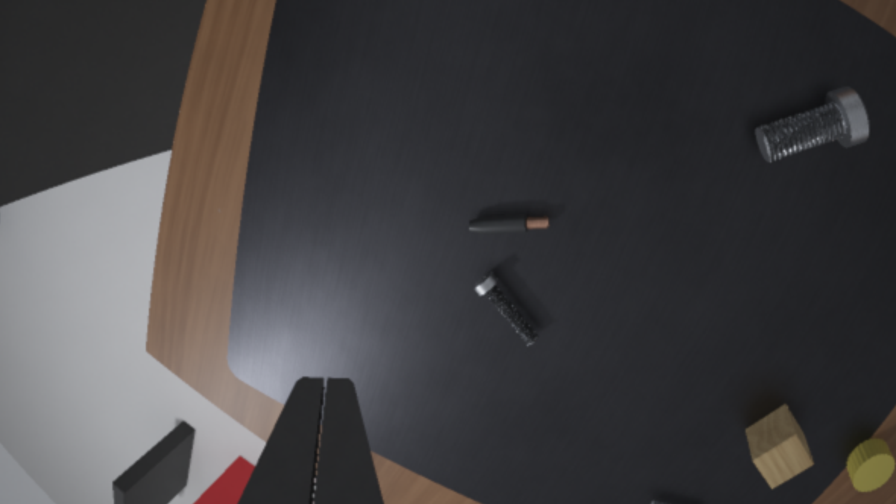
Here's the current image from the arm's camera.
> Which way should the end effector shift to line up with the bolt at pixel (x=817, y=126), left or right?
right
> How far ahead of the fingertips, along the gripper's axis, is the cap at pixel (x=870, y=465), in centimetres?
about 2.0 cm
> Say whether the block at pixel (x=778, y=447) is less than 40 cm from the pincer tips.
yes
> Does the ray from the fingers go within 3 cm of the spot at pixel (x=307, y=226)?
no
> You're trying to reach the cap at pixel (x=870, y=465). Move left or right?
right
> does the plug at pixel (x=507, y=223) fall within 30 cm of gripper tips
yes
